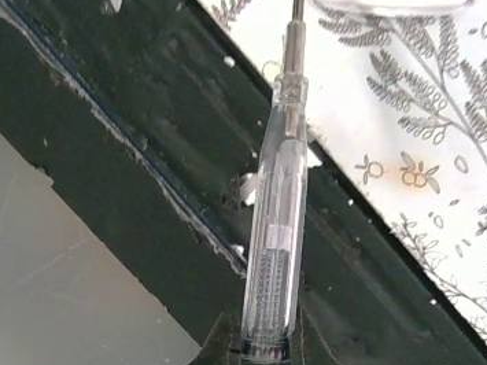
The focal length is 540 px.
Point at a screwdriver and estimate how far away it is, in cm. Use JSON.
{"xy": [281, 179], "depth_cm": 12.9}
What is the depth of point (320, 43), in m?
0.187
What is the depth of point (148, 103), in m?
0.227
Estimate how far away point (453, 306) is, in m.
0.220
